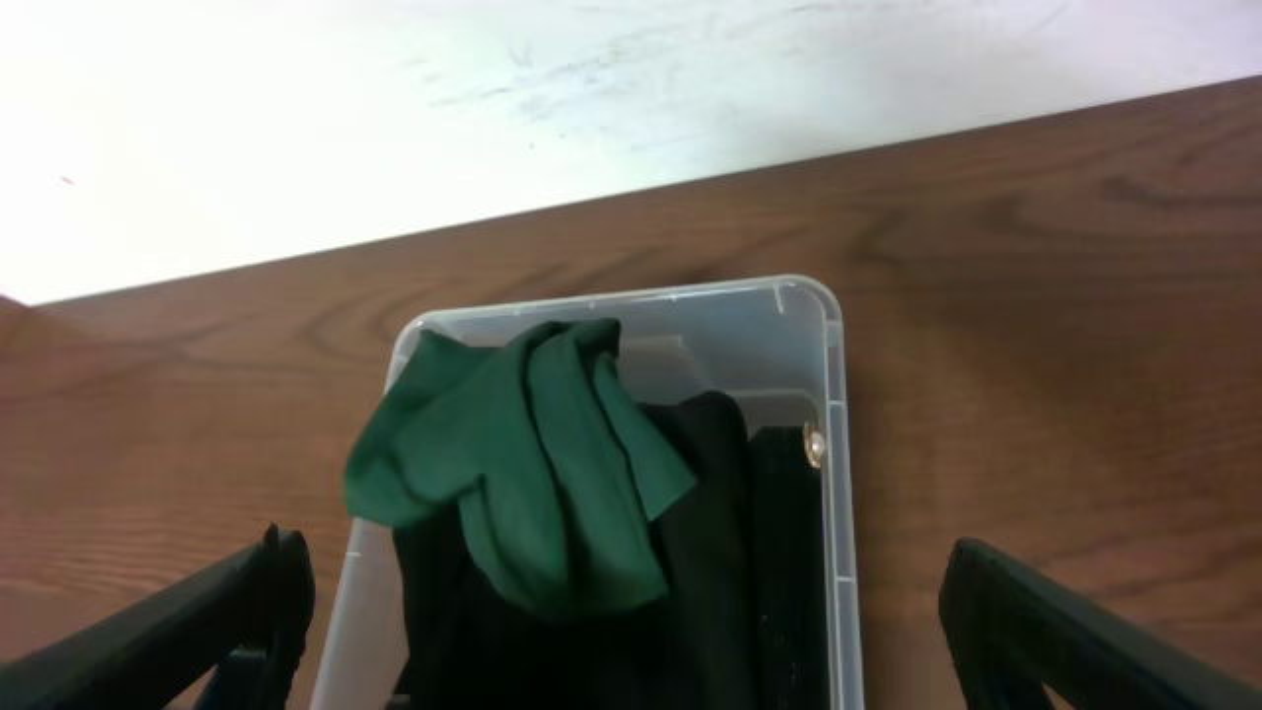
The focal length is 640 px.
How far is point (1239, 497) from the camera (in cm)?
34.5
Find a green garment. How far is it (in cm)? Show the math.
Position in the image: (509, 432)
Endpoints: (482, 570), (618, 325)
Apparent span = √((618 − 482)² + (570 − 325)²) = 280 px
Real span ≈ 14.6 cm
Distance = focal length × real span ÷ apparent span = 640 × 14.6 ÷ 280 = 33.4 cm
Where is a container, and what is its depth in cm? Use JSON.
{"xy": [738, 336], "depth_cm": 40.5}
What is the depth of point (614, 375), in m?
0.331
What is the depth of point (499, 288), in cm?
58.2
